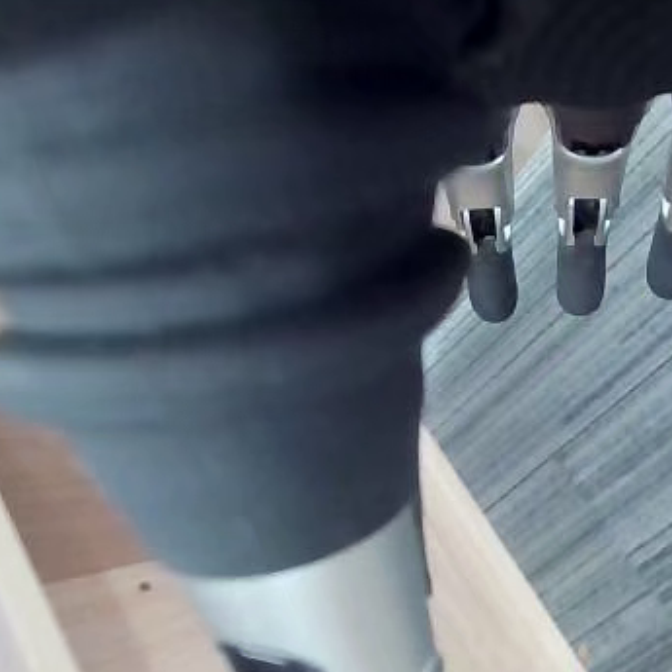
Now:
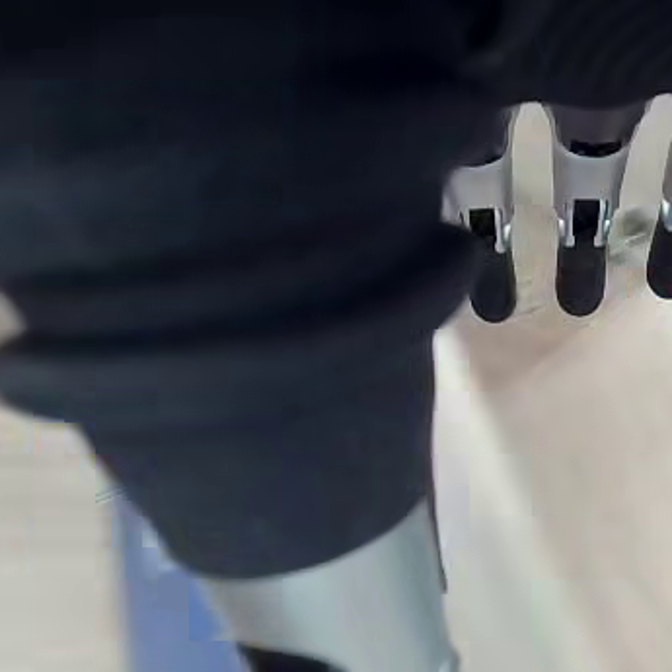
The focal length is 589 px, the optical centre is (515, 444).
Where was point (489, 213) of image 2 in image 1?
on the gripper
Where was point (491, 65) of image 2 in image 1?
on the gripper
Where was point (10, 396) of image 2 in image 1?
on the gripper
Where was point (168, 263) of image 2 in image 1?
on the gripper
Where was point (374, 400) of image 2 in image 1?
on the gripper
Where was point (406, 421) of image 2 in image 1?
on the gripper
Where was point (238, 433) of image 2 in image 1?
on the gripper
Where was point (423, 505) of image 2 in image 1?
on the gripper
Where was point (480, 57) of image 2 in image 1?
on the gripper
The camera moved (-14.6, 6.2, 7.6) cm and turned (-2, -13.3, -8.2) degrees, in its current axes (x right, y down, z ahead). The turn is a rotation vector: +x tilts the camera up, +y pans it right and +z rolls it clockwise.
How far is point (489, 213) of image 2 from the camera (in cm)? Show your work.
Same point in image 1: it moves with the camera, so can't triangulate
Depth ≈ 14.2 cm
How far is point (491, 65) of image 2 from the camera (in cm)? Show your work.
Same point in image 1: it moves with the camera, so can't triangulate
Depth ≈ 5.5 cm
